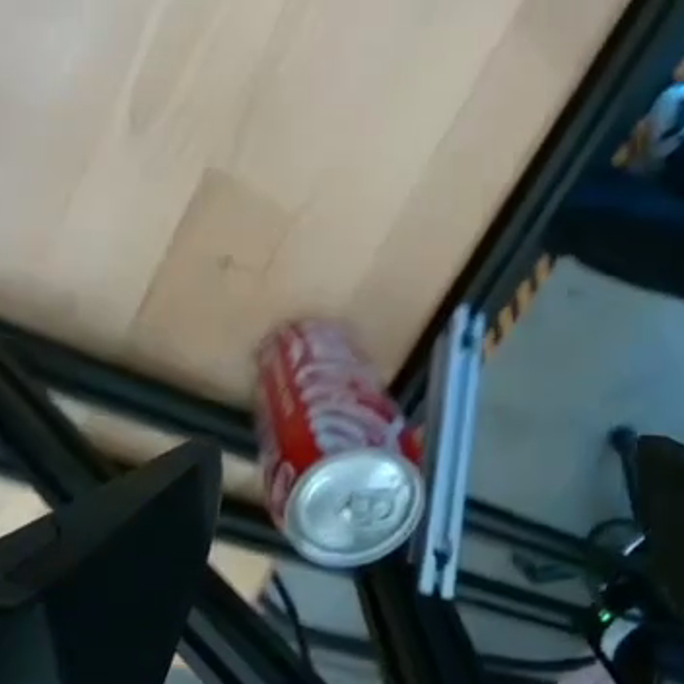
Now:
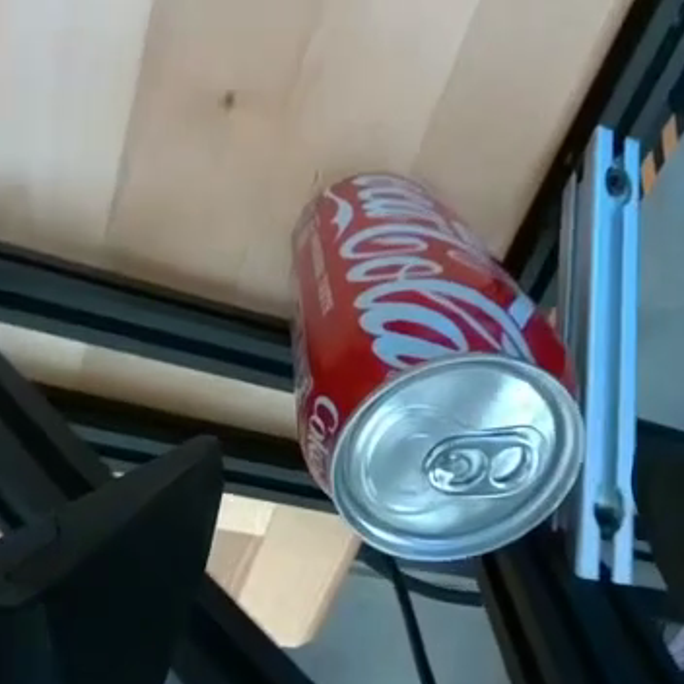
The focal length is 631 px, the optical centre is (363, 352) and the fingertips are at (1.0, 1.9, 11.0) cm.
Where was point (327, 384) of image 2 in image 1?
[289, 457]
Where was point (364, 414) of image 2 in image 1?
[308, 476]
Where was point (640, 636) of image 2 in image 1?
[452, 627]
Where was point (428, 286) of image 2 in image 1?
[348, 406]
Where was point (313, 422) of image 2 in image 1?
[279, 477]
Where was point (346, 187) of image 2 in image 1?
[297, 330]
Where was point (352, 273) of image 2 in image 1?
[305, 392]
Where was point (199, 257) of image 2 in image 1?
[187, 361]
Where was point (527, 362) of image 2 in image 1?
[397, 455]
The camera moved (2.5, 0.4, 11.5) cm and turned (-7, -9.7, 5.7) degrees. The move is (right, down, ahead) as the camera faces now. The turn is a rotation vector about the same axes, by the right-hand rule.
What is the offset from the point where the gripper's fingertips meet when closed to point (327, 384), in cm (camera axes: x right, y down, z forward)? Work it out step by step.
Match in image 1: (289, 457)
Lens distortion: small
Without the rotation = (289, 457) rotated by (7, 9.7, -5.7) degrees = (403, 380)
Disparity in x = 403 - 327 = 76 px
Pixels from centre = 403 - 363 = 40 px
Depth = (focal length * move right - pixels from centre * move ahead) / disparity = (631 * 2.5 - 40 * 11.5) / 76 = (1577.5 - 460) / 76 = 1117.5 / 76 = 14.7 cm
Right of the camera = (x - centre x) * depth / focal length = (327 - 363) * 14.7 / 631 = -0.8 cm
Down from the camera = (y - centre y) * depth / focal length = (384 - 352) * 14.7 / 631 = 0.7 cm
From the fingertips = (right, down, depth) - fingertips = (-0.8, 0.7, 14.7) - (1.0, 1.9, 11.0) = (-1.8, -1.2, 3.7) cm
Would closing now pinch that exact spot? no
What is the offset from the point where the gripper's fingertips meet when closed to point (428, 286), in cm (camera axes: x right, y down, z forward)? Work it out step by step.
Match in image 1: (348, 406)
Lens distortion: small
Without the rotation = (348, 406) rotated by (7, 9.7, -5.7) degrees = (457, 325)
Disparity in y = 325 - 286 = 39 px
Pixels from centre = 325 - 352 = -27 px
Depth = (focal length * move down - pixels from centre * move ahead) / disparity = (631 * 0.4 - (-27) * 11.5) / 39 = (252.4 - (-310.5)) / 39 = 562.9 / 39 = 14.4 cm
Right of the camera = (x - centre x) * depth / focal length = (428 - 363) * 14.4 / 631 = 1.5 cm
Down from the camera = (y - centre y) * depth / focal length = (286 - 352) * 14.4 / 631 = -1.5 cm
From the fingertips = (right, down, depth) - fingertips = (1.5, -1.5, 14.4) - (1.0, 1.9, 11.0) = (0.5, -3.4, 3.4) cm
Would closing now pinch that exact spot? no
